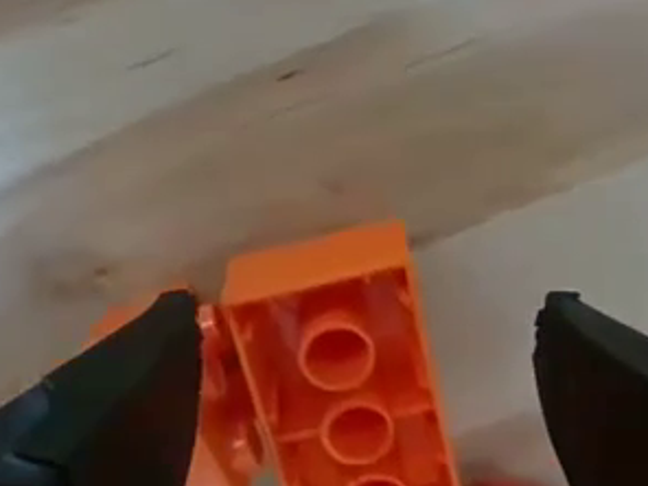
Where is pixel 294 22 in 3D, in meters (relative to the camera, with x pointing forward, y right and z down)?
(0.120, -0.005, -0.038)

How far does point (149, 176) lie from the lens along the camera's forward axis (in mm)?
130

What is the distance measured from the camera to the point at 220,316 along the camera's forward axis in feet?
0.39

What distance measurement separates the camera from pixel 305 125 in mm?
128

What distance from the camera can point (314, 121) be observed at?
0.13 metres

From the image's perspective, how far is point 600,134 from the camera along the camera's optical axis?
0.429ft

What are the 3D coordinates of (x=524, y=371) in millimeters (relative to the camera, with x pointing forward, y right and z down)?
(149, 41, 26)

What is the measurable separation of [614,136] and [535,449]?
0.228 feet

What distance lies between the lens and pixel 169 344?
86mm

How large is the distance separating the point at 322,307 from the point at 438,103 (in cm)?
4.2

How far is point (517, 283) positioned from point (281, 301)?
2.03 inches

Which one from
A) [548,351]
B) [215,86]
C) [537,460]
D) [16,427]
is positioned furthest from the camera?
[537,460]

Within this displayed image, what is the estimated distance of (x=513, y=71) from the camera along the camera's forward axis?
126 mm

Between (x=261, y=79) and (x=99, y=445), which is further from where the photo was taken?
(x=261, y=79)

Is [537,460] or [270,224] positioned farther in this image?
[537,460]

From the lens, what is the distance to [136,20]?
4.68 inches

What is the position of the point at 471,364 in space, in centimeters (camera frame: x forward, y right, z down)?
(14.8, 3.0, 2.5)

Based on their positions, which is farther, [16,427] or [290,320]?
[290,320]

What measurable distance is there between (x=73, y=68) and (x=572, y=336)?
92mm

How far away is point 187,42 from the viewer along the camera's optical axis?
121 millimetres

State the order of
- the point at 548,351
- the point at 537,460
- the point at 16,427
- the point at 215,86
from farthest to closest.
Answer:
the point at 537,460 → the point at 215,86 → the point at 548,351 → the point at 16,427

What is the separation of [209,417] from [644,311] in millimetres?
89

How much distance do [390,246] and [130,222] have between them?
1.94 inches
